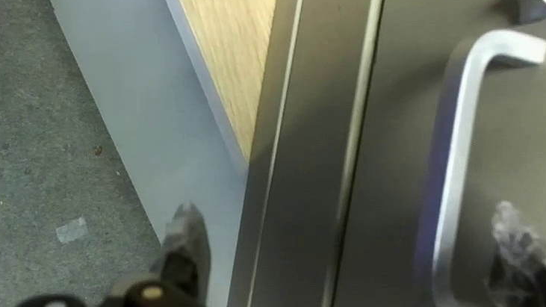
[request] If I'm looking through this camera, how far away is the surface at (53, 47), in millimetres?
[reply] approximately 1182 millimetres
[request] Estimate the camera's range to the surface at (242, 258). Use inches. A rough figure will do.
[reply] approximately 15 inches
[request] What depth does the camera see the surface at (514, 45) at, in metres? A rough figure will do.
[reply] approximately 0.18 metres
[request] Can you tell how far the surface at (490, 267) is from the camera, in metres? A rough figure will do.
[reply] approximately 0.18 metres
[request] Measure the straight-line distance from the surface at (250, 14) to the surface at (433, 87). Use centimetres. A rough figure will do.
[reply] approximately 19 centimetres
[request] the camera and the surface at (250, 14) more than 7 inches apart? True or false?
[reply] true
